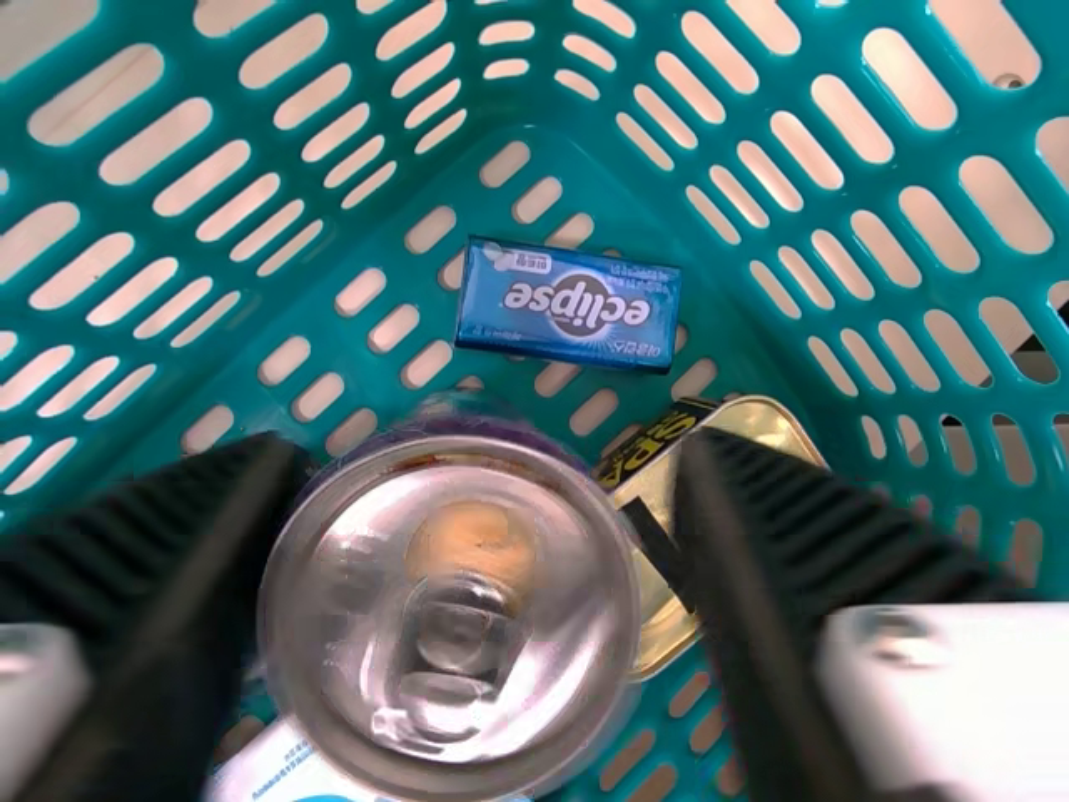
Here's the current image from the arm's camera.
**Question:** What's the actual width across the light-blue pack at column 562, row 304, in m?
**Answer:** 0.037 metres

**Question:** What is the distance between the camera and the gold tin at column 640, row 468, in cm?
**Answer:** 20.5 centimetres

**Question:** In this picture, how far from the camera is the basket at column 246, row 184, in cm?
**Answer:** 15.9 centimetres

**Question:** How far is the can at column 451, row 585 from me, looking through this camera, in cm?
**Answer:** 9.2 centimetres

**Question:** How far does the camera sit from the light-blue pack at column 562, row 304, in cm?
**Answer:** 22.2 centimetres

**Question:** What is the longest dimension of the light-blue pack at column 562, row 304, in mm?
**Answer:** 75 millimetres

